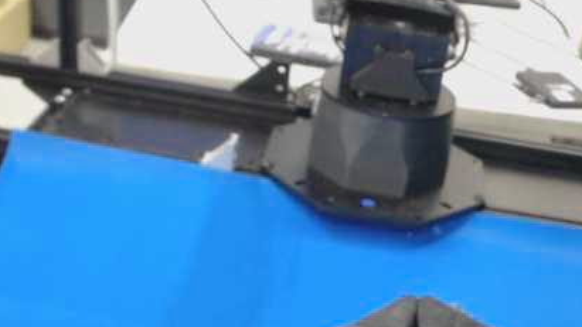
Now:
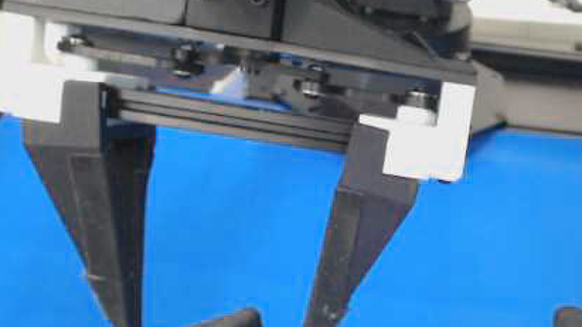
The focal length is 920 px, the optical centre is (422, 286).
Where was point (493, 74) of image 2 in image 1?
[473, 159]
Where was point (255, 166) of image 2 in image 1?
[240, 233]
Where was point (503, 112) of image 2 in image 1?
[481, 195]
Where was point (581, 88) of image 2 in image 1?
[556, 177]
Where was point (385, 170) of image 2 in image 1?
moved
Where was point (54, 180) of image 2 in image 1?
moved
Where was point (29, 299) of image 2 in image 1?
out of view
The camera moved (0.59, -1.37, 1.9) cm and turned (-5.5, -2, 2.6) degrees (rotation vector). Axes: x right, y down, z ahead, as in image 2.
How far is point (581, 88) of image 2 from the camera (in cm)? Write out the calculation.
Same point in image 1: (556, 177)
Lens distortion: small
Corrected for the turn = (556, 177) rotated by (5.5, 2, -2.6) degrees = (584, 78)
Parallax in y = 78 - 88 = -10 px
Pixels from centre = 78 - 286 = -208 px
Depth = (focal length · move down - pixels from centre · move ahead) / parallax = (920 · (-1.37) - (-208) · 1.9) / (-10) = (-1260.4 - (-395.2)) / (-10) = -865.2 / (-10) = 86.5 cm
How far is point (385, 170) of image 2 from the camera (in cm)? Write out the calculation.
Same point in image 1: it moved, so can't triangulate
Depth ≈ 27.1 cm
